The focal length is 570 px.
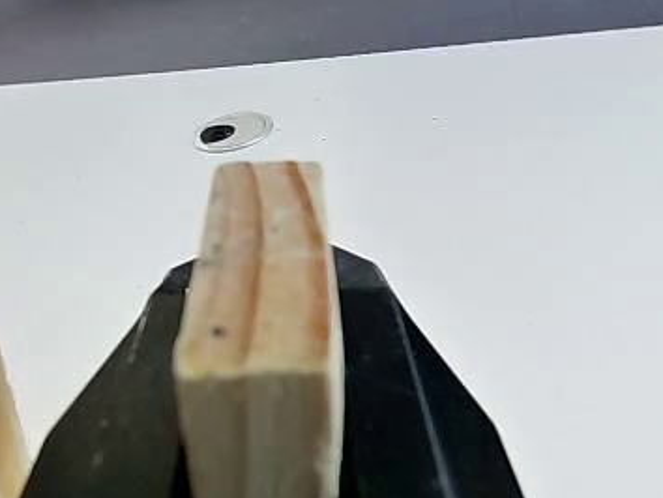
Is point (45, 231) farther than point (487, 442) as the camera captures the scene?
Yes

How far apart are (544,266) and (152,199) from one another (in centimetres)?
22.0

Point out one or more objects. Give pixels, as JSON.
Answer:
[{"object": "short crossbar", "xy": [261, 321]}]

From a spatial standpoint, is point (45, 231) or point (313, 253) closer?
point (313, 253)

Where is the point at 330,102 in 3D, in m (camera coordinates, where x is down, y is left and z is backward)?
(-0.105, 0.001, -0.403)

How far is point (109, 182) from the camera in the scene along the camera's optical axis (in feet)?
1.19

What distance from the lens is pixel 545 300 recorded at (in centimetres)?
23.9

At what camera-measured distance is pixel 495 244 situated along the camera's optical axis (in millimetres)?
268

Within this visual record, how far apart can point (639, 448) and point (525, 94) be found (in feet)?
0.79

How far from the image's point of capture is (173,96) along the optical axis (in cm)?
45.7

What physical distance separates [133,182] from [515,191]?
0.749 ft

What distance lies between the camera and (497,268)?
0.26 metres

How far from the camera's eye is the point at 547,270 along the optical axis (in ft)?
0.83

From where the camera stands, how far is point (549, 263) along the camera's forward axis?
254 millimetres

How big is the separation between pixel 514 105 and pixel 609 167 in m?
0.08

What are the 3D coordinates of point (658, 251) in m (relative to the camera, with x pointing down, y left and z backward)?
(0.001, -0.132, -0.252)

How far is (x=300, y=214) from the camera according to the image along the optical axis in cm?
6.9

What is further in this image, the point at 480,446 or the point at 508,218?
the point at 508,218
